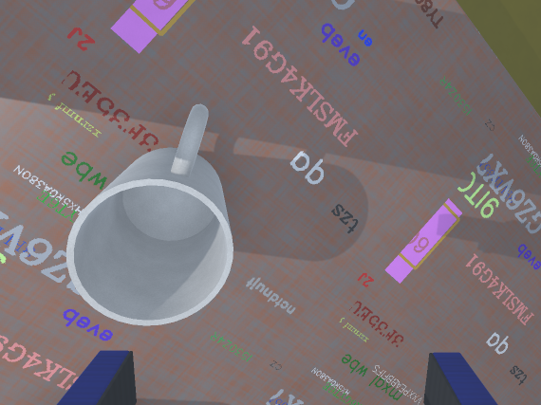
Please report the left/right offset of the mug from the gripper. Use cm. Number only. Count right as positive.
-9.9
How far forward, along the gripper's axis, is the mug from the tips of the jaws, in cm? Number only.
18.2
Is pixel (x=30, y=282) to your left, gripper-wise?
yes
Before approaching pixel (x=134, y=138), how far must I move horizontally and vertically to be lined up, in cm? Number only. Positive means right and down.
[-10.9, -4.3]
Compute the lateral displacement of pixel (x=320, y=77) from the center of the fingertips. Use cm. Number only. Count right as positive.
2.7
